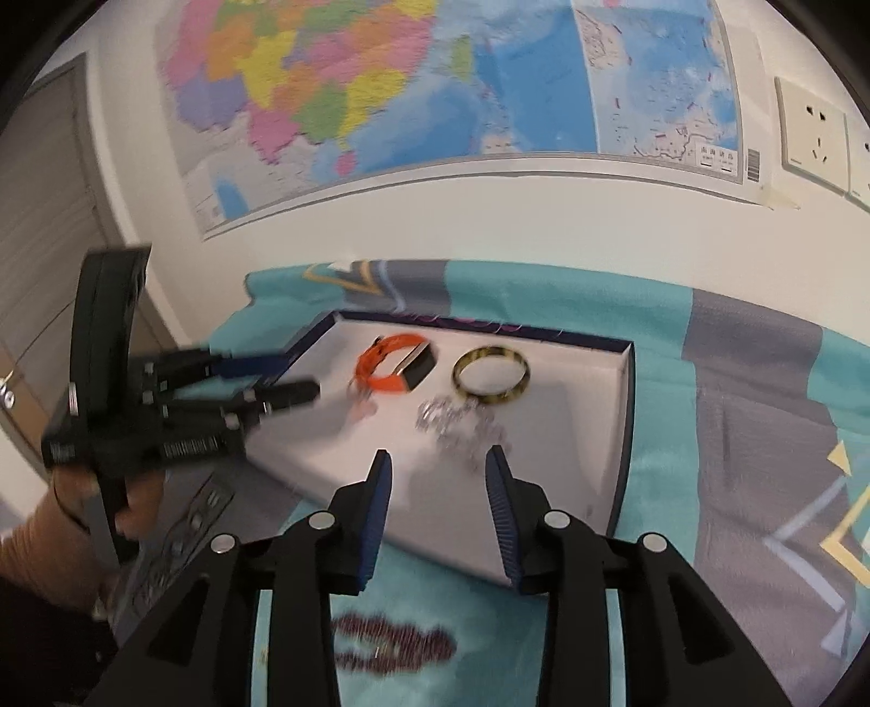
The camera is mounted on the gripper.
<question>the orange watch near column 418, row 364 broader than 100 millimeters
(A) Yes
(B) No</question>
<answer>B</answer>
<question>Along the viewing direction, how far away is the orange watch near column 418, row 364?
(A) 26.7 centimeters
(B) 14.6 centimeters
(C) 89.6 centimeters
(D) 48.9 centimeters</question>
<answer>A</answer>
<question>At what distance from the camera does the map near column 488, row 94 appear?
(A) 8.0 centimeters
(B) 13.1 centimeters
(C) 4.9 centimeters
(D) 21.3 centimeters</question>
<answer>D</answer>
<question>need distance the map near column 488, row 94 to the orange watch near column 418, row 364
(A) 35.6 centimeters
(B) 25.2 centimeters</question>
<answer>B</answer>
